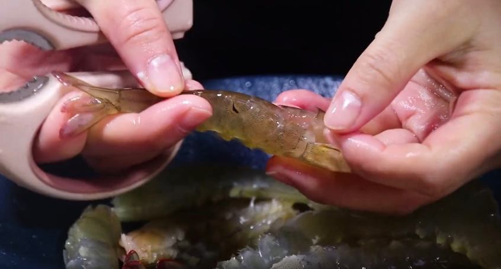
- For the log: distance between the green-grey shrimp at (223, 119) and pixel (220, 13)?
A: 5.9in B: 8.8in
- A: 5.9in
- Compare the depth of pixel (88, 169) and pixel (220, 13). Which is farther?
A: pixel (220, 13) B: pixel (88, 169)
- A: pixel (220, 13)
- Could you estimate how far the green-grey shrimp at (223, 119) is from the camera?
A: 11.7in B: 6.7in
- A: 11.7in
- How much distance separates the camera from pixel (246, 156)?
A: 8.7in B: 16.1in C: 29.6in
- B: 16.1in
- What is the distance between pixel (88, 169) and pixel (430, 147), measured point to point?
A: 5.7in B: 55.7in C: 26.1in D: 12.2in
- A: 5.7in
